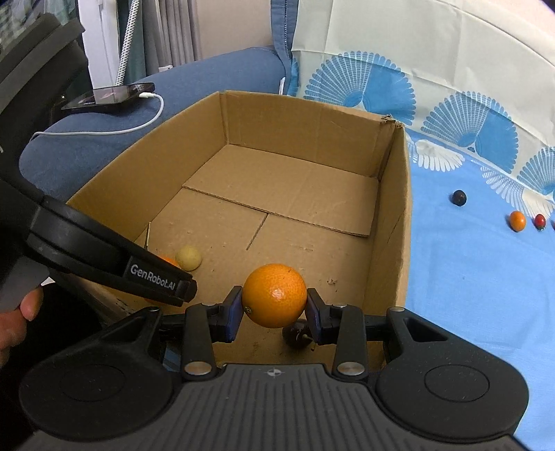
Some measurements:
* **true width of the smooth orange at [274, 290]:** 3 cm
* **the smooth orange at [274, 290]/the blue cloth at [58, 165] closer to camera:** the smooth orange
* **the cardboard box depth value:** 37 cm
